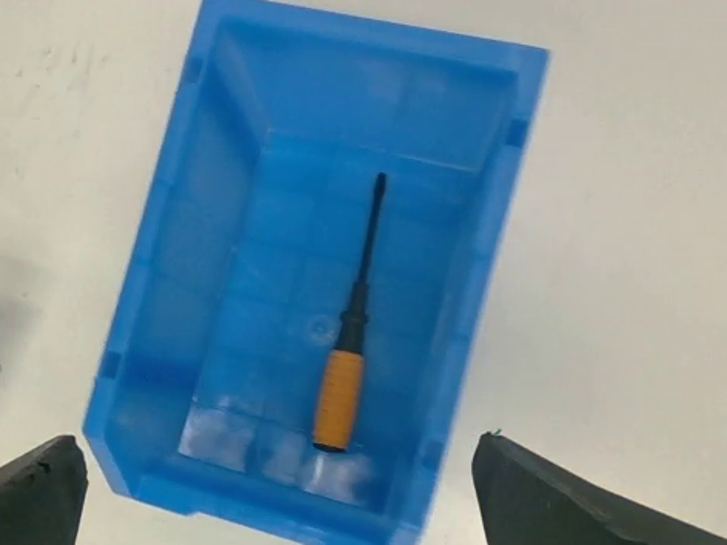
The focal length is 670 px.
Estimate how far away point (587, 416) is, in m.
0.364
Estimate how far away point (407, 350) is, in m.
0.383
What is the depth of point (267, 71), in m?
0.350
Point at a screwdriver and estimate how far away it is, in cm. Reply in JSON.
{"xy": [342, 377], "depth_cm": 36.8}
